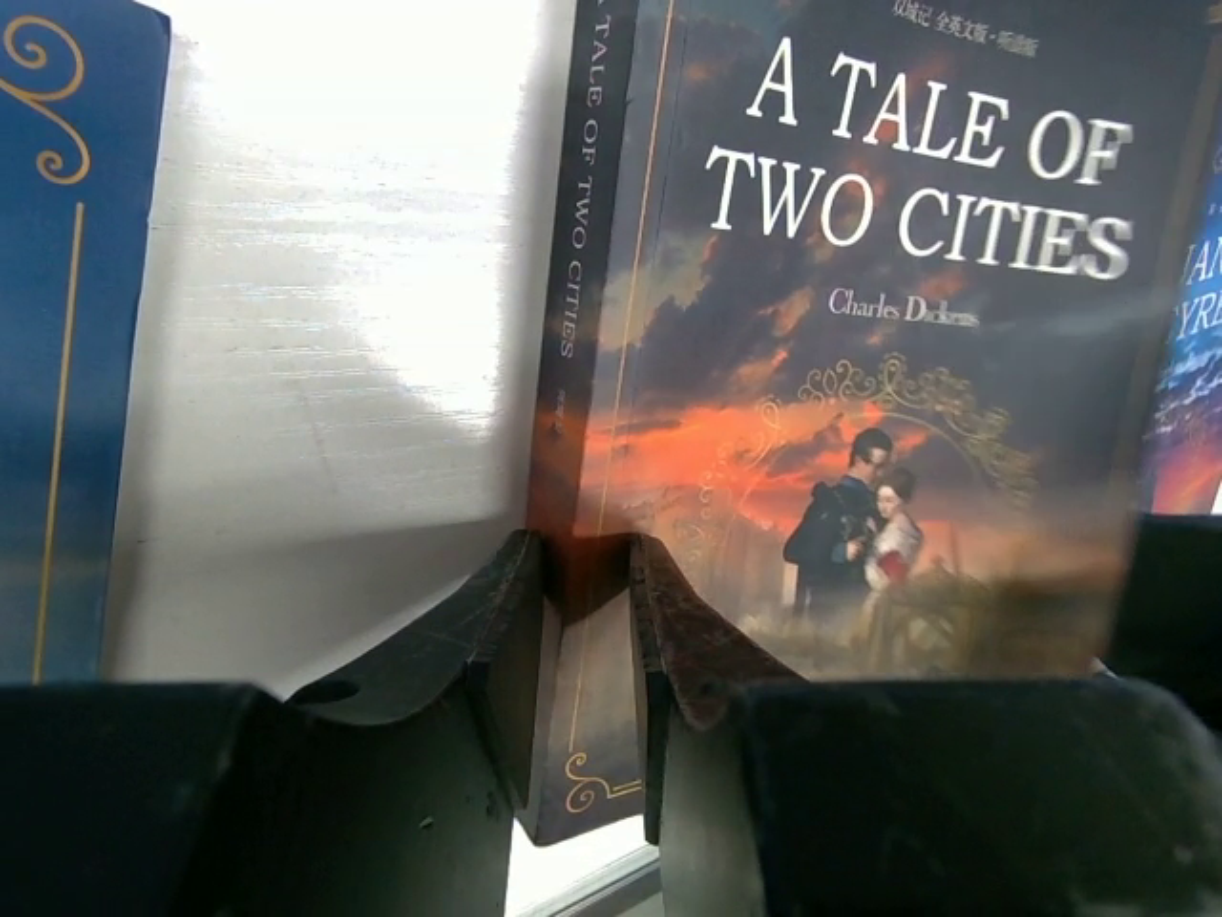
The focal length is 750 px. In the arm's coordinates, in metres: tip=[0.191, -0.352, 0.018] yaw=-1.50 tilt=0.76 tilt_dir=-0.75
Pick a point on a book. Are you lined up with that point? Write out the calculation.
Book: at (83, 65)
Where the gripper would land if lowered straight down: (586, 550)
Error right in the image: about -0.065 m
Error up in the image: about 0.083 m
Image right, in the arm's axes = (cos(yaw), sin(yaw)) = (cos(-1.50), sin(-1.50)) = (0.071, -0.997)
Image up, in the arm's axes = (-sin(yaw), cos(yaw)) = (0.997, 0.071)
Move = error right * image right + error up * image up = -0.065 * (0.071, -0.997) + 0.083 * (0.997, 0.071) = (0.078, 0.071) m
Target = tip + move = (0.191, -0.352) + (0.078, 0.071) = (0.269, -0.281) m
Distance to move = sqrt(0.078^2 + 0.071^2) = 0.105 m
Lined up (within 0.02 m)? 0.105 >= 0.02, so no
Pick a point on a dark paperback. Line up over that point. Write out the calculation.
Dark paperback: at (871, 239)
Where the gripper would land if lowered straight down: (586, 550)
Error right in the image: about 0.056 m
Error up in the image: about 0.057 m
Image right, in the arm's axes = (cos(yaw), sin(yaw)) = (cos(-1.50), sin(-1.50)) = (0.071, -0.997)
Image up, in the arm's axes = (-sin(yaw), cos(yaw)) = (0.997, 0.071)
Move = error right * image right + error up * image up = 0.056 * (0.071, -0.997) + 0.057 * (0.997, 0.071) = (0.061, -0.052) m
Target = tip + move = (0.191, -0.352) + (0.061, -0.052) = (0.252, -0.404) m
Distance to move = sqrt(0.061^2 + (-0.052)^2) = 0.080 m
Lined up already (within 0.02 m)? 0.080 >= 0.02, so no
